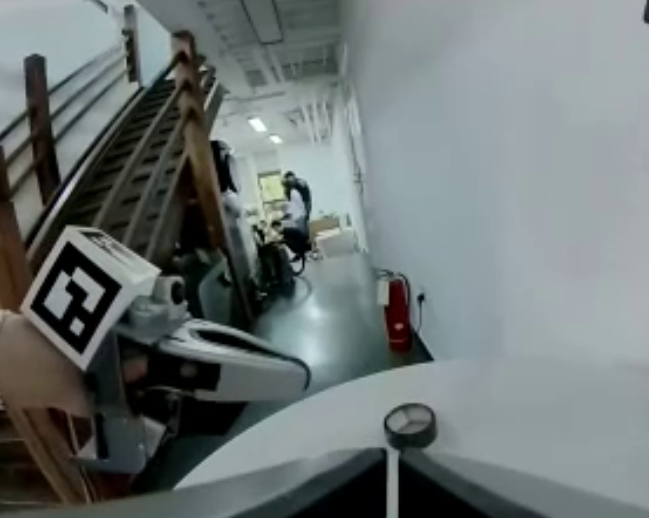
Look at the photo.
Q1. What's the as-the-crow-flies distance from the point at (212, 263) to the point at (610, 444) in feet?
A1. As the crow flies, the point at (212, 263) to the point at (610, 444) is 8.3 feet.

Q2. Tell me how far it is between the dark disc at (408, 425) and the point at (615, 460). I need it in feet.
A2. The dark disc at (408, 425) and the point at (615, 460) are 0.6 feet apart.

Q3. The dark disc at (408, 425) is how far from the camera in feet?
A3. The photo places the dark disc at (408, 425) at a depth of 1.0 feet.

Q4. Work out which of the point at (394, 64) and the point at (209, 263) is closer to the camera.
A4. The point at (394, 64) and the point at (209, 263) differ in depth, and the closer of them is the point at (394, 64).

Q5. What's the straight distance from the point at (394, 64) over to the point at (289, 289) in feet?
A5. Measured in 3D, the distance from the point at (394, 64) to the point at (289, 289) is 8.8 feet.

